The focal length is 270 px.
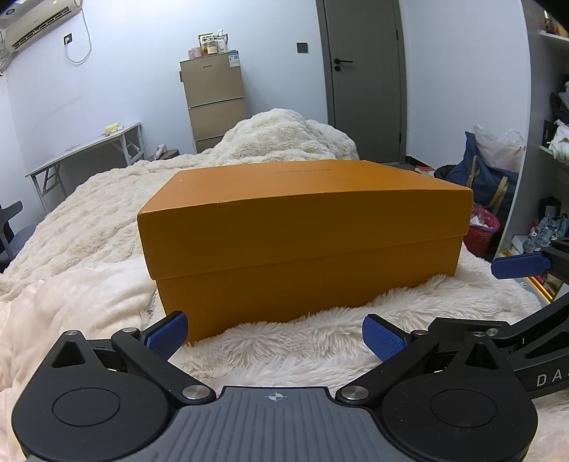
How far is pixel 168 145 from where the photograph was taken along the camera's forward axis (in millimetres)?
2023

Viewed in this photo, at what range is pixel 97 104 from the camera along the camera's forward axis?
1655 mm

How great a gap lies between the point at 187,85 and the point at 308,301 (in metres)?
1.81

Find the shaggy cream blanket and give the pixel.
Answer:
(292,341)

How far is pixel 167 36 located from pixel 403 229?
92.86 inches

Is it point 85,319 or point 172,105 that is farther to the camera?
point 172,105

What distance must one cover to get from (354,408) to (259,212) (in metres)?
0.12

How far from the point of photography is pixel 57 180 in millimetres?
1801

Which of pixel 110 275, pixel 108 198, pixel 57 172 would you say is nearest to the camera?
pixel 110 275

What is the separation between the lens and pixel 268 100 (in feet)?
6.40

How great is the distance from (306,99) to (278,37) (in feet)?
2.00

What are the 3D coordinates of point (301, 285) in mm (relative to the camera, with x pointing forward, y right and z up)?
(191, 20, -21)

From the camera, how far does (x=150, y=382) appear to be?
0.06m

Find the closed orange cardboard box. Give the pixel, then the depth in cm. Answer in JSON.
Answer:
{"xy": [302, 235], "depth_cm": 17.2}

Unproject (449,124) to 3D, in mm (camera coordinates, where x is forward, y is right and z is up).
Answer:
(1595, 1380, 1031)

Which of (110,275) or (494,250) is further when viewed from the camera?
(494,250)

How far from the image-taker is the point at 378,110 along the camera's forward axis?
207.9 cm

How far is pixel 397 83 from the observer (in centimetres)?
193.3

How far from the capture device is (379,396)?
6.0cm
